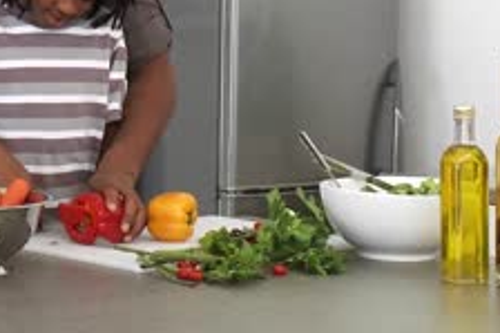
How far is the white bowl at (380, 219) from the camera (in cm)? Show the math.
Edge pixels: (322, 205), (441, 228)
True span ≈ 18.6 cm
Span in the image = √((441 - 322)² + (228 - 205)²) = 121 px
Focal length ≈ 1950 px
Depth = focal length · true span / span in the image = 1950 · 18.6 / 121 = 299.8 cm
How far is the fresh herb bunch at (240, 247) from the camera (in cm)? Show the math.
Edge pixels: (137, 251), (332, 233)
True span ≈ 29.1 cm
Span in the image = √((332 - 137)² + (251 - 233)²) = 196 px
Depth = focal length · true span / span in the image = 1950 · 29.1 / 196 = 289.5 cm
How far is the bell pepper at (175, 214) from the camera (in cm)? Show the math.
Edge pixels: (146, 217), (197, 217)
True span ≈ 8.2 cm
Span in the image = 197 - 146 = 51 px
Depth = focal length · true span / span in the image = 1950 · 8.2 / 51 = 313.5 cm
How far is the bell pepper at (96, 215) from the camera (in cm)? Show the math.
Edge pixels: (58, 216), (124, 216)
True span ≈ 10.3 cm
Span in the image = 124 - 58 = 66 px
Depth = focal length · true span / span in the image = 1950 · 10.3 / 66 = 304.3 cm
